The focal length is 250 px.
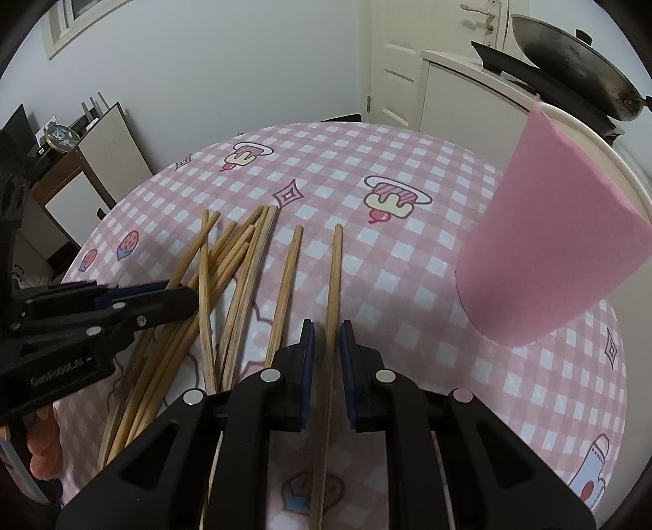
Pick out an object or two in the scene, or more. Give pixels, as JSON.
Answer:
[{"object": "pink cup", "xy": [558, 253]}, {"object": "small cabinet", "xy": [82, 175]}]

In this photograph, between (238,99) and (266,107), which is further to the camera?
(266,107)

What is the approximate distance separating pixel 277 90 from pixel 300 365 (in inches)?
59.20

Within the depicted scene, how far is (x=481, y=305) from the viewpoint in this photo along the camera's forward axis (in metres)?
0.113

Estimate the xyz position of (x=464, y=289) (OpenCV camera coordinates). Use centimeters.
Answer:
(7.9, 1.3, 12.7)

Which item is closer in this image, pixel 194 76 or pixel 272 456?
pixel 272 456

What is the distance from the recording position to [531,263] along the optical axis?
7.4cm

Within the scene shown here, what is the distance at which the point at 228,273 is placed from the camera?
0.148m

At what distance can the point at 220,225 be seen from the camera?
175 millimetres

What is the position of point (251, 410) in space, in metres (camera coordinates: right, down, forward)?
(-0.021, 0.041, 0.061)

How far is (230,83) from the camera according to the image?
1015 millimetres

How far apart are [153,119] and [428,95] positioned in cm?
134.7

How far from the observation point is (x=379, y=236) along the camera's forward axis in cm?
15.9

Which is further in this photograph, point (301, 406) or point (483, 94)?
point (483, 94)

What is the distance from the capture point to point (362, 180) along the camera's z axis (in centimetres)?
19.0

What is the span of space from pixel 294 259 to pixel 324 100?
1.541 meters

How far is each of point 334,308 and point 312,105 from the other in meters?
1.550

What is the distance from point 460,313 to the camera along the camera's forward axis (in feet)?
0.416
